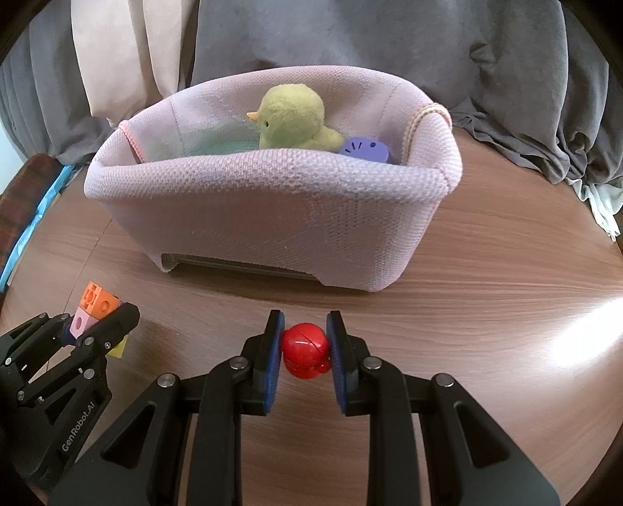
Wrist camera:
In the real scene, the pink fabric basket located at column 272, row 202 and the surface at column 300, row 121 are separated by 3.1 inches, point to point.
In the real scene, the surface at column 195, row 364 and the red ball located at column 305, row 349 are separated by 4.0 inches, point to point.
In the real scene, the surface at column 368, row 238 and the surface at column 398, row 156 are separated by 2.5 inches, point to point.
